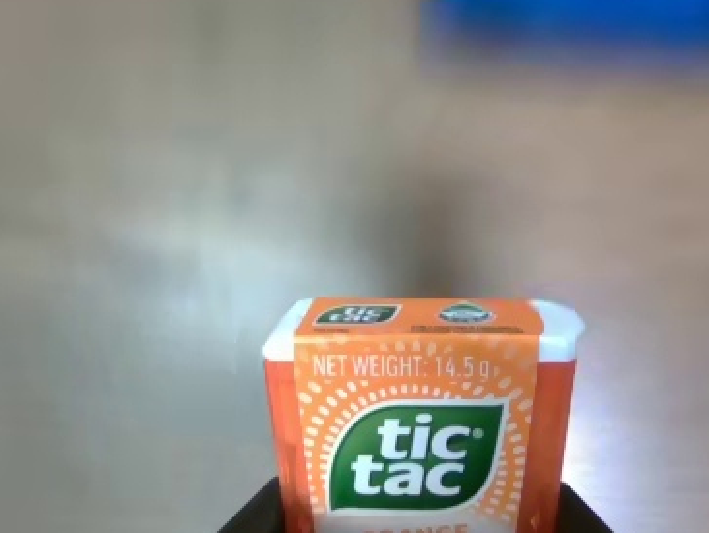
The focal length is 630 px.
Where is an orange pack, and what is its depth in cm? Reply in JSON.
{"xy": [417, 382], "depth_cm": 7.5}
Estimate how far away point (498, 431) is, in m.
0.076
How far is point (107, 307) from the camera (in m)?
0.198
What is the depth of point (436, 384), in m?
0.075
